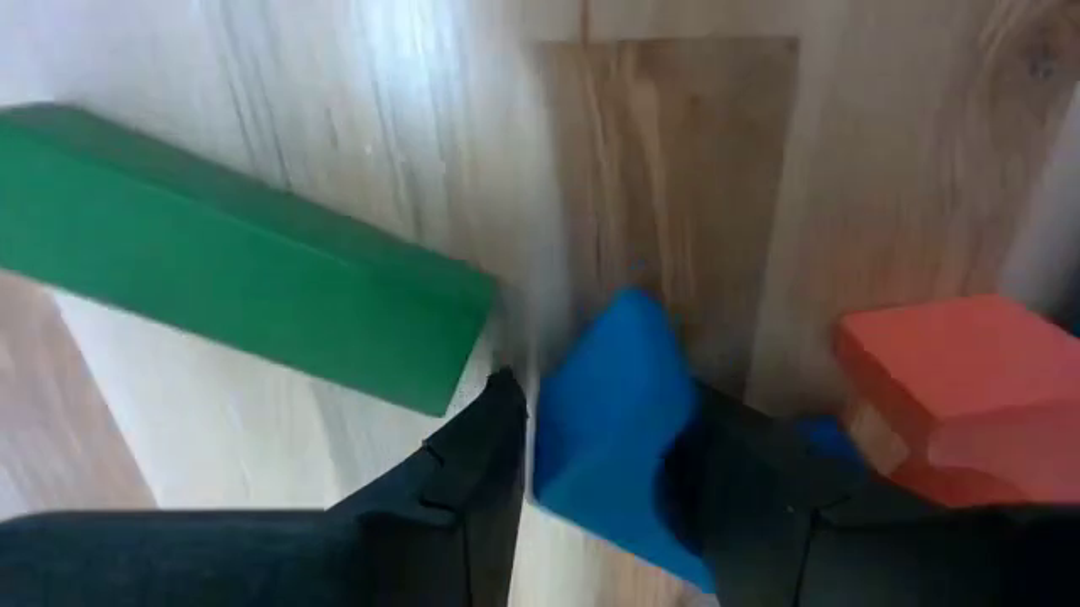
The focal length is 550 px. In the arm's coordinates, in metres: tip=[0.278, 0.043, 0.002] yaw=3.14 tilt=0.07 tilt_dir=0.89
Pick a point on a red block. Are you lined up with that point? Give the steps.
Red block: pixel (962, 380)
Going straight down, the gripper lands at: (595, 404)
Error right in the image ~ 0.055 m
Error up in the image ~ 0.017 m
Image right, in the arm's axes = (cos(yaw), sin(yaw)) = (cos(3.14), sin(3.14)) = (-1.000, 0.002)
Image up, in the arm's axes = (-sin(yaw), cos(yaw)) = (-0.002, -1.000)
Move = error right * image right + error up * image up = 0.055 * (-1.000, 0.002) + 0.017 * (-0.002, -1.000) = (-0.055, -0.017) m
New position = tip + move = (0.278, 0.043) + (-0.055, -0.017) = (0.223, 0.026) m
Distance to move = sqrt((-0.055)**2 + (-0.017)**2) = 0.058 m
Lined up (within 0.02 m)? 0.058 >= 0.02, so no
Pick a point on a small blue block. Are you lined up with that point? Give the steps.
Small blue block: pixel (603, 429)
Going straight down, the gripper lands at: (595, 404)
Error right in the image ~ 0.001 m
Error up in the image ~ 0.008 m (measured parallel to the ground, though from here the point appears below the landing spot)
Image right, in the arm's axes = (cos(yaw), sin(yaw)) = (cos(3.14), sin(3.14)) = (-1.000, 0.002)
Image up, in the arm's axes = (-sin(yaw), cos(yaw)) = (-0.002, -1.000)
Move = error right * image right + error up * image up = 0.001 * (-1.000, 0.002) + 0.008 * (-0.002, -1.000) = (-0.001, -0.008) m
New position = tip + move = (0.278, 0.043) + (-0.001, -0.008) = (0.277, 0.035) m
Distance to move = sqrt((-0.001)**2 + (-0.008)**2) = 0.008 m
Lined up (within 0.02 m)? 0.008 < 0.02, so yes
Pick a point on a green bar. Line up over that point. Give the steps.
Green bar: pixel (237, 253)
Going straight down, the gripper lands at: (595, 404)
Error right in the image ~ -0.057 m
Error up in the image ~ 0.036 m
Image right, in the arm's axes = (cos(yaw), sin(yaw)) = (cos(3.14), sin(3.14)) = (-1.000, 0.002)
Image up, in the arm's axes = (-sin(yaw), cos(yaw)) = (-0.002, -1.000)
Move = error right * image right + error up * image up = -0.057 * (-1.000, 0.002) + 0.036 * (-0.002, -1.000) = (0.057, -0.036) m
New position = tip + move = (0.278, 0.043) + (0.057, -0.036) = (0.335, 0.007) m
Distance to move = sqrt(0.057**2 + (-0.036)**2) = 0.067 m
Lined up before the move (within 0.02 m)? 0.067 >= 0.02, so no
